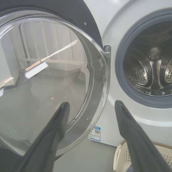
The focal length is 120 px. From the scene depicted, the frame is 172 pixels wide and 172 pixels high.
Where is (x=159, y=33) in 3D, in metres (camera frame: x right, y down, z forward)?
(0.404, -0.289, 0.612)

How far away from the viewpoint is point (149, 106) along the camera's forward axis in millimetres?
461

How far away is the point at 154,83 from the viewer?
0.738 metres

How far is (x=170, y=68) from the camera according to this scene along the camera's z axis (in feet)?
2.190

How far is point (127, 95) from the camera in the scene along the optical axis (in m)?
0.483

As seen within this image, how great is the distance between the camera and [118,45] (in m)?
0.424

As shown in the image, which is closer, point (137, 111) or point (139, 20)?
point (139, 20)

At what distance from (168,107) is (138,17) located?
1.145 feet

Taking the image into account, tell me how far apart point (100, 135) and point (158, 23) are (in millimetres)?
551

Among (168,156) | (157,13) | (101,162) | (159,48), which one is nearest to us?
(157,13)

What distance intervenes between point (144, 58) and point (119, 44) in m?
0.375

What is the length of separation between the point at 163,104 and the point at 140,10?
344 millimetres

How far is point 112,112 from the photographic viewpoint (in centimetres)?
52.0

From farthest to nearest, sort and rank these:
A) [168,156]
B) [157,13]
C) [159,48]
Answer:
[159,48]
[168,156]
[157,13]

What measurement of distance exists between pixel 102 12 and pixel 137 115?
42.1 cm

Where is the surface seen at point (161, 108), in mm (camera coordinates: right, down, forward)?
(306, 91, 445)

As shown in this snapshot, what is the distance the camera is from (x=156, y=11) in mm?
343

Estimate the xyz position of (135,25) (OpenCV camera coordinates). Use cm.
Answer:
(16.4, -20.1, 37.8)

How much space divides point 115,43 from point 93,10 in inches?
5.16

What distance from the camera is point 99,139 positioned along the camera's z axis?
629 millimetres

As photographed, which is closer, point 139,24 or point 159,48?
point 139,24

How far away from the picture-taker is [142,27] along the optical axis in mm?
368

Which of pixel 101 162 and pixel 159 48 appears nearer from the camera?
pixel 101 162
